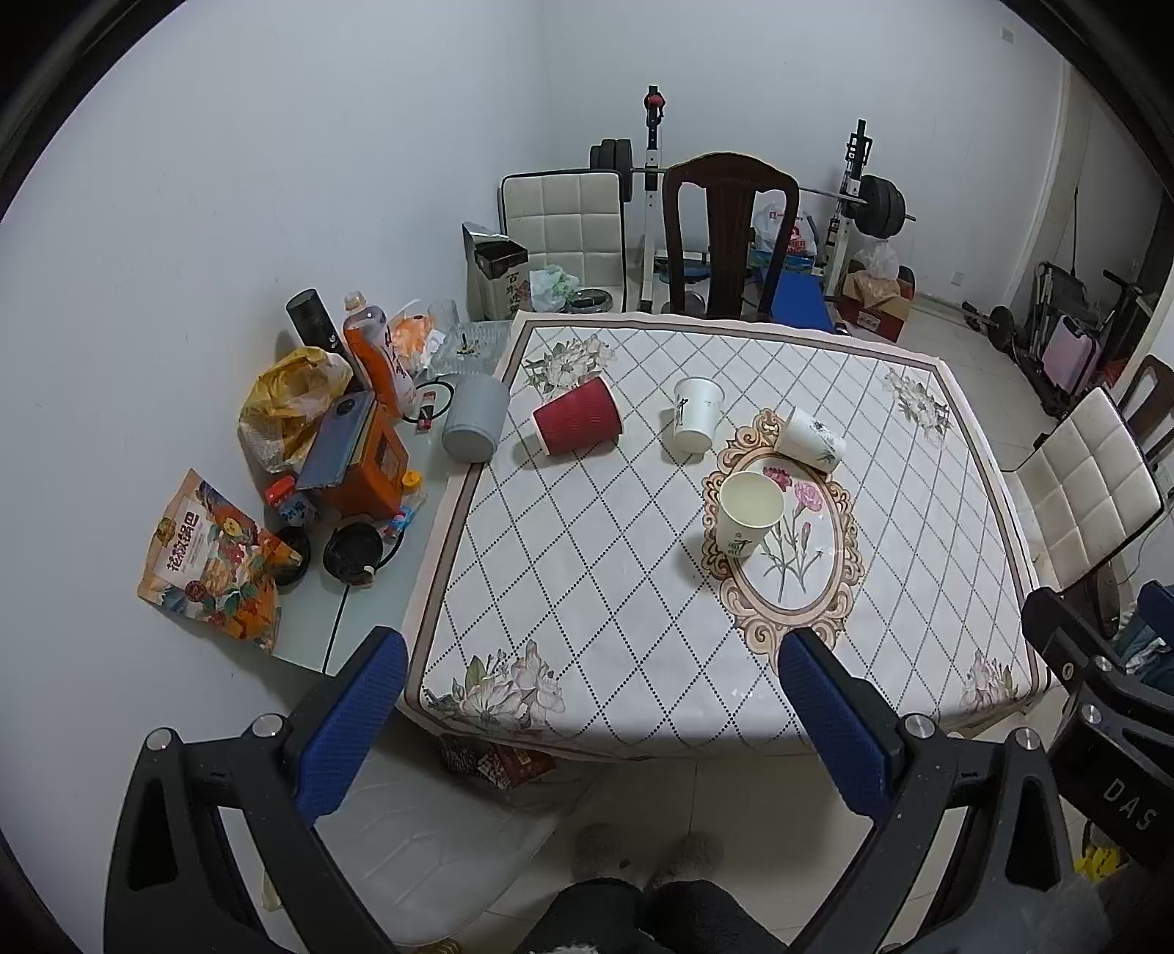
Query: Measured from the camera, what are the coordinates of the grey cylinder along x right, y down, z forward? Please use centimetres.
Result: [-15.3, -10.4, 58.3]
